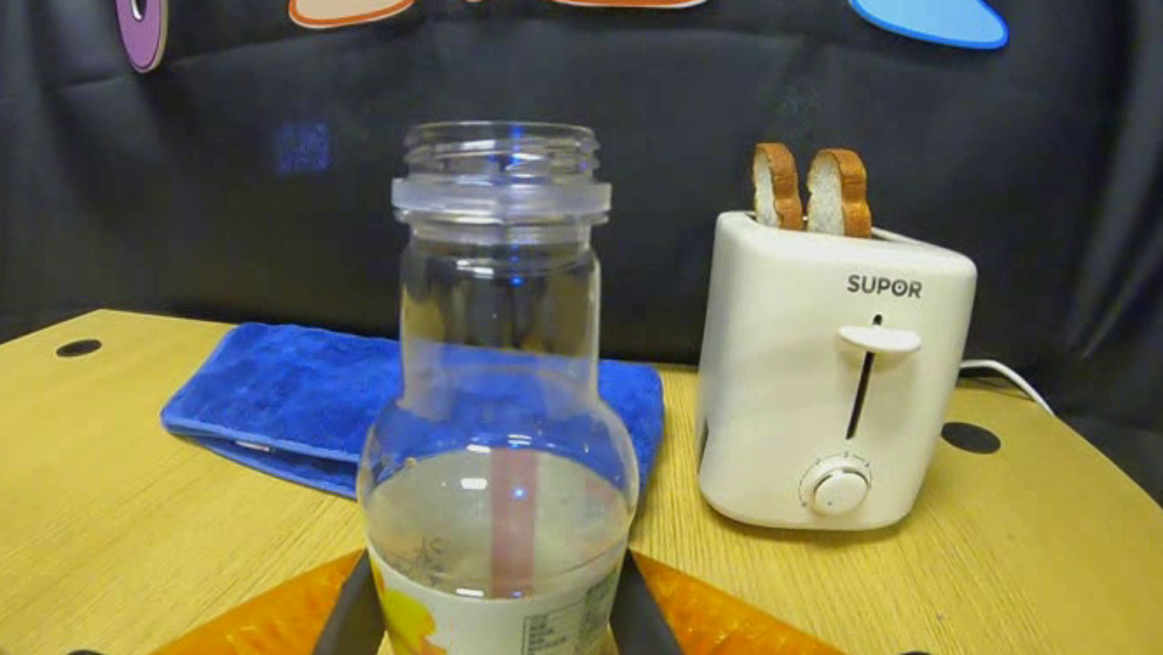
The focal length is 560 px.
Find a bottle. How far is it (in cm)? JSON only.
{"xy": [495, 463], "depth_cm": 8.9}
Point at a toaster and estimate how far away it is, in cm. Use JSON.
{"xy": [835, 306], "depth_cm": 20.3}
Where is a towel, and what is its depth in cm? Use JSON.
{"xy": [292, 385], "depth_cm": 36.5}
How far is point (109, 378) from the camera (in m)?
0.43
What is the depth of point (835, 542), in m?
0.23
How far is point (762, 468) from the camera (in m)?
0.24
